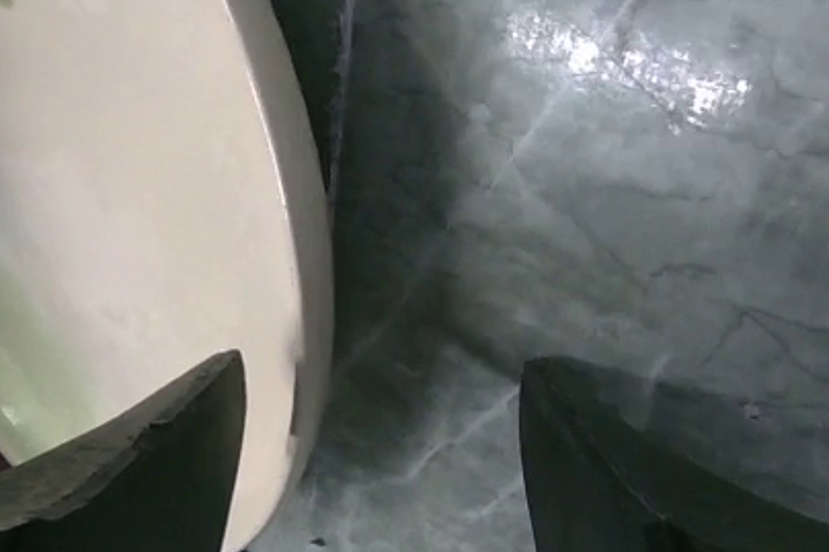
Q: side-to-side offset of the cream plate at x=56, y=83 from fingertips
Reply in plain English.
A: The horizontal offset in the image from the tool tip to the cream plate at x=56, y=83 is 78 millimetres to the left.
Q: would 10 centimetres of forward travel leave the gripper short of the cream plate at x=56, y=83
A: No.
